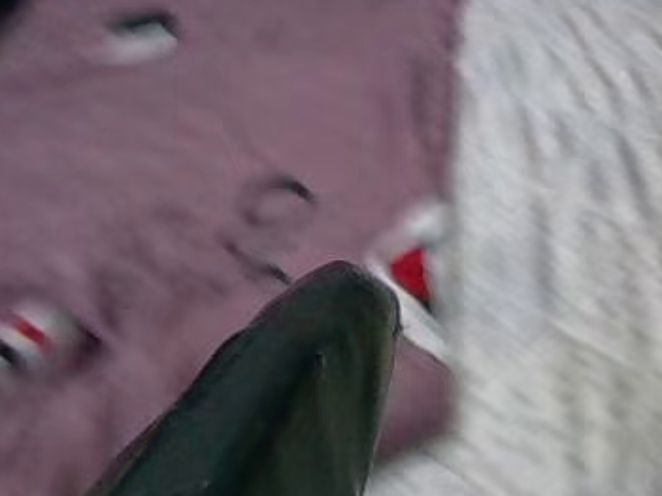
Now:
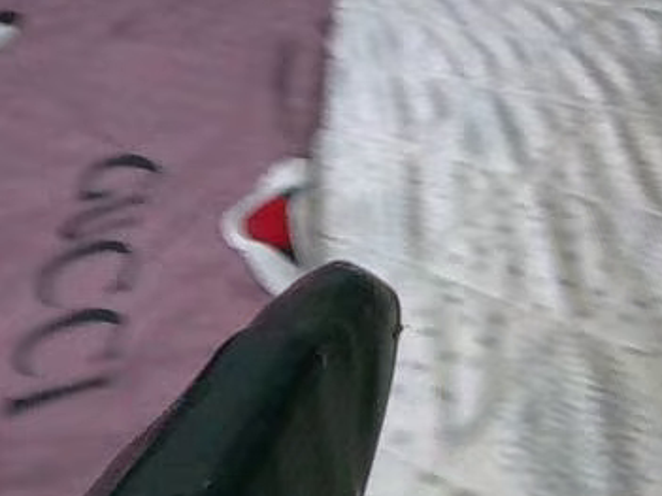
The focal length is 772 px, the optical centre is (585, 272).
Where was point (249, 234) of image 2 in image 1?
[400, 285]
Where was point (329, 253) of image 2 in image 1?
[464, 300]
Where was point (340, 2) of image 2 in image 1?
[467, 15]
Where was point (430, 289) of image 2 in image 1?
[562, 348]
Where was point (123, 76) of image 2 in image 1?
[274, 94]
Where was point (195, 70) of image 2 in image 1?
[339, 94]
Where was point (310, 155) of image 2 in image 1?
[444, 190]
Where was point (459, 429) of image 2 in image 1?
out of view
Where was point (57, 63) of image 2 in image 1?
[213, 74]
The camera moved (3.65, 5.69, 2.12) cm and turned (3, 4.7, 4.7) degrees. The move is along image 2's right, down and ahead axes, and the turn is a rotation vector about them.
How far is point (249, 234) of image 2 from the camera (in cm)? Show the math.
Same point in image 1: (400, 285)
Lens distortion: small
With the camera's turn undone = (400, 285) rotated by (-3, -4.7, -4.7) degrees = (334, 344)
Disparity in y = 344 - 234 = 110 px
Pixels from centre = 344 - 272 = 72 px
Depth = (focal length × move down - pixels from centre × move ahead) / disparity = (772 × 5.69 - 72 × 2.12) / 110 = (4392.68 - 152.64) / 110 = 4240.04 / 110 = 38.5 cm
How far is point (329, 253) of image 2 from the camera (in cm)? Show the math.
Same point in image 1: (464, 300)
Lens distortion: small
With the camera's turn undone = (464, 300) rotated by (-3, -4.7, -4.7) degrees = (402, 354)
Disparity in y = 354 - 253 = 101 px
Pixels from centre = 354 - 272 = 82 px
Depth = (focal length × move down - pixels from centre × move ahead) / disparity = (772 × 5.69 - 82 × 2.12) / 101 = (4392.68 - 173.84) / 101 = 4218.84 / 101 = 41.8 cm
